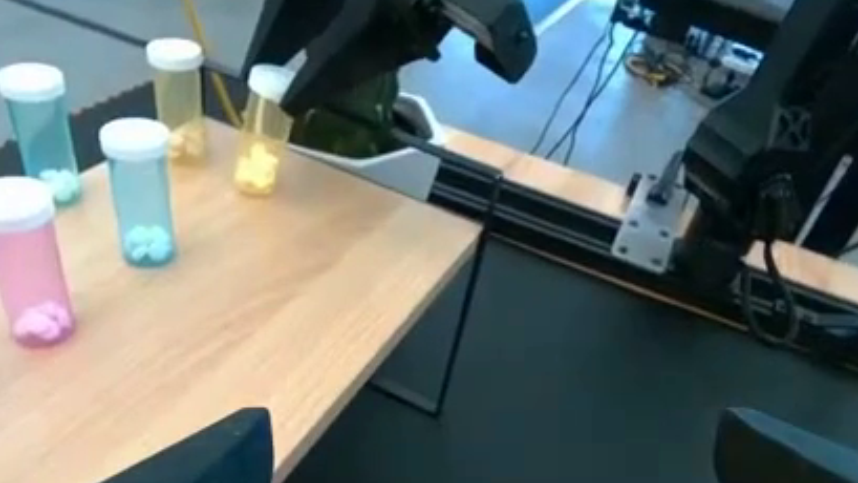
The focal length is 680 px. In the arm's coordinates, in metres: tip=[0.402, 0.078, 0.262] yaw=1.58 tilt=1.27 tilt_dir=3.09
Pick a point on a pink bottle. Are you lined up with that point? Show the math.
Pink bottle: pixel (7, 202)
Going straight down, the gripper lands: below the picture
Gap right in the picture ≈ -0.146 m
Gap up in the picture ≈ 0.129 m
Picture right, in the arm's axes = (cos(yaw), sin(yaw)) = (cos(1.58), sin(1.58)) = (-0.009, 1.000)
Picture up, in the arm's axes = (-sin(yaw), cos(yaw)) = (-1.000, -0.009)
Move = gap right · picture right + gap up · picture up = -0.146 · (-0.009, 1.000) + 0.129 · (-1.000, -0.009) = (-0.128, -0.147) m
Target = tip + move = (0.402, 0.078) + (-0.128, -0.147) = (0.274, -0.069) m
Distance to move = √((-0.128)² + (-0.147)²) = 0.195 m
Lined up (within 0.02 m)? 0.195 ≥ 0.02, so no
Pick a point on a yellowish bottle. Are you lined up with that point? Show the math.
Yellowish bottle: pixel (267, 124)
Going straight down, the gripper lands: below the picture
Gap right in the picture ≈ -0.083 m
Gap up in the picture ≈ 0.258 m
Picture right, in the arm's axes = (cos(yaw), sin(yaw)) = (cos(1.58), sin(1.58)) = (-0.009, 1.000)
Picture up, in the arm's axes = (-sin(yaw), cos(yaw)) = (-1.000, -0.009)
Move = gap right · picture right + gap up · picture up = -0.083 · (-0.009, 1.000) + 0.258 · (-1.000, -0.009) = (-0.257, -0.085) m
Target = tip + move = (0.402, 0.078) + (-0.257, -0.085) = (0.145, -0.007) m
Distance to move = √((-0.257)² + (-0.085)²) = 0.271 m
Lined up (within 0.02 m)? 0.271 ≥ 0.02, so no
